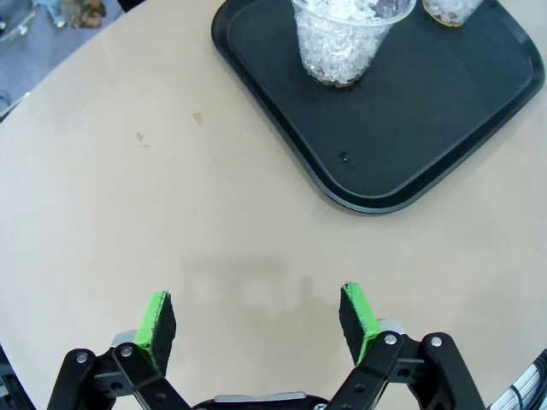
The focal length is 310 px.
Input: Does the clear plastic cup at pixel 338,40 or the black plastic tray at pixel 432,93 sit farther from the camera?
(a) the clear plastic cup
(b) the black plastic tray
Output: (b) the black plastic tray
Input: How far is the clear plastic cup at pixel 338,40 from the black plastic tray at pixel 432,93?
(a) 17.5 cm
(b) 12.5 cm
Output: (b) 12.5 cm
